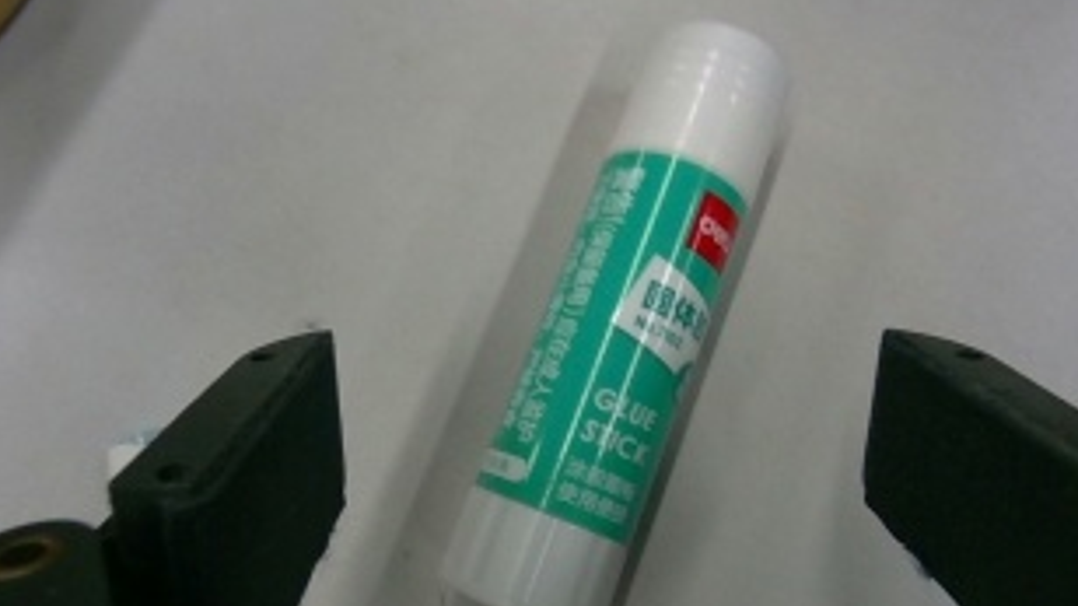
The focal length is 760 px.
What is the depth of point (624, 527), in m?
0.11
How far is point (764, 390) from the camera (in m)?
0.13
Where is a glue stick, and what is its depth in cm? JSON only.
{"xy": [554, 506], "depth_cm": 10.4}
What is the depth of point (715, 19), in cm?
15.3
